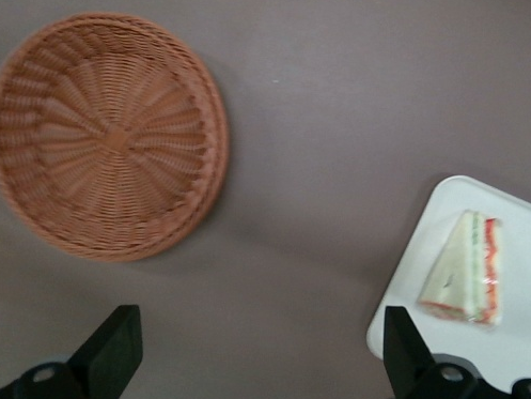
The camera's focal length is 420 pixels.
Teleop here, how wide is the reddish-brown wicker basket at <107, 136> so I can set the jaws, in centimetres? Approx. 28.9 cm.
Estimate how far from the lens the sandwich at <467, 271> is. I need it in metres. Approx. 0.478 m.
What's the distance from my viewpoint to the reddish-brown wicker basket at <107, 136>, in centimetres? Approx. 52.9 cm.
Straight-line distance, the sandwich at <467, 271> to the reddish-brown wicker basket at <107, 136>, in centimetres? Approx. 47.1 cm.
